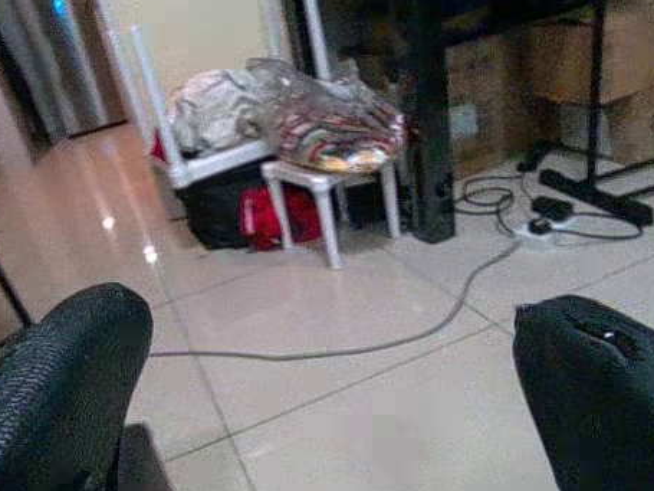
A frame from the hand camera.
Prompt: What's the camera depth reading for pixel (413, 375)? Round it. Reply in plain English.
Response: Pixel (413, 375) has a depth from the camera of 1.1 m.

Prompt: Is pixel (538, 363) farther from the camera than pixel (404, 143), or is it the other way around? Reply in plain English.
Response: Comparing how far pixel (538, 363) and pixel (404, 143) are from the camera, the farther is pixel (404, 143).

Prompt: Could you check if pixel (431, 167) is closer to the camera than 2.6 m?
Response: Yes

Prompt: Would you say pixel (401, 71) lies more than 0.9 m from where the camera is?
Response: Yes

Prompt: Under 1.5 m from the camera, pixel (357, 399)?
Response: Yes

